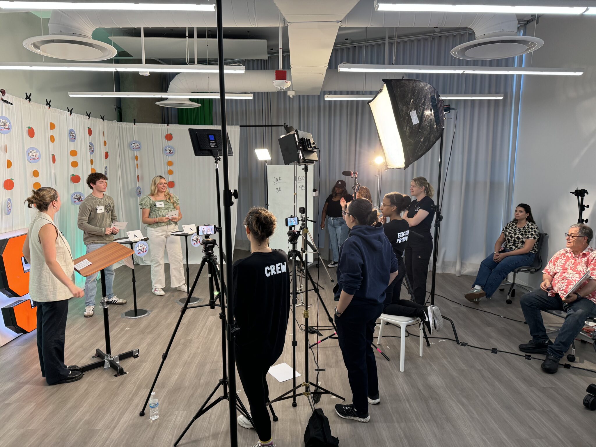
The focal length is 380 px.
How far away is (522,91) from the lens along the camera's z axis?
16.9 ft

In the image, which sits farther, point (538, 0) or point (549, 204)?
point (549, 204)

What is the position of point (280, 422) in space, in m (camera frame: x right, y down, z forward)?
(-0.11, 1.23, 2.31)

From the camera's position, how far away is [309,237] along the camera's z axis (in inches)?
175

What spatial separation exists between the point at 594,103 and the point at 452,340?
2.84 m

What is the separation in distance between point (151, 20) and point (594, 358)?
4897 millimetres

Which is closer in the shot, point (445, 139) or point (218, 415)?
point (218, 415)

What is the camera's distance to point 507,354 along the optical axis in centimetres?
321

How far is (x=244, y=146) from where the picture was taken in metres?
6.89

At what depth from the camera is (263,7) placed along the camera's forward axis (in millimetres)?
3477

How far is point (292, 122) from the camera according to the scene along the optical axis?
659cm

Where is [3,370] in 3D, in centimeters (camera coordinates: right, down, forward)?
(-228, 114, 291)

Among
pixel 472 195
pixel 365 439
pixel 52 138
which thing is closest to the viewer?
pixel 365 439

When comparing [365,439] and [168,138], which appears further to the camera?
[168,138]

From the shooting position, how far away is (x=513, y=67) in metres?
3.68

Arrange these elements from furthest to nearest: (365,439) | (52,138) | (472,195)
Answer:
(472,195), (52,138), (365,439)

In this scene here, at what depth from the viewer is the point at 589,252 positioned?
318cm

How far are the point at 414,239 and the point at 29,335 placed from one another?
12.6ft

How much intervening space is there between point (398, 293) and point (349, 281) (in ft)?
3.79

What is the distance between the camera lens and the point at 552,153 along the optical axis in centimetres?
449

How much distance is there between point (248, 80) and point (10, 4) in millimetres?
3485

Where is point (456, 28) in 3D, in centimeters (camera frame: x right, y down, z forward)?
(221, -271, 523)

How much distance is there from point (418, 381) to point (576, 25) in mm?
4130
